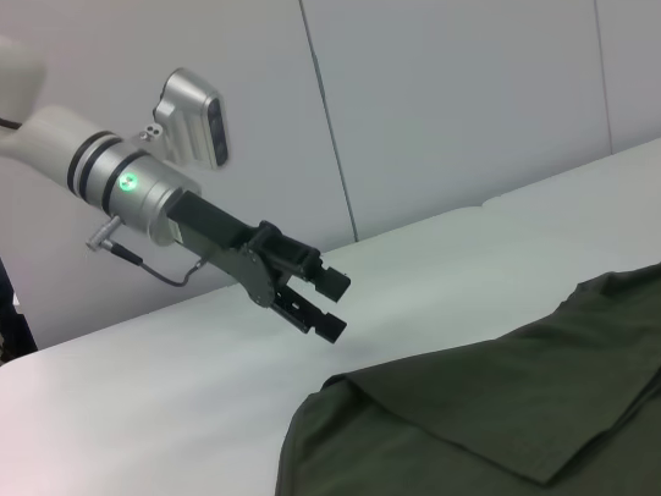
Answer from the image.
### quick q: the shirt at (503, 452) farther from cam than the spot at (648, 174)? Yes or no?
no

### how far is the spot at (609, 194) from the shirt at (503, 452) in real life
51.2 cm

### For this image, determine the depth of the spot at (453, 64).
91.4 cm

### Give me the depth of the spot at (637, 263).
65.5 cm

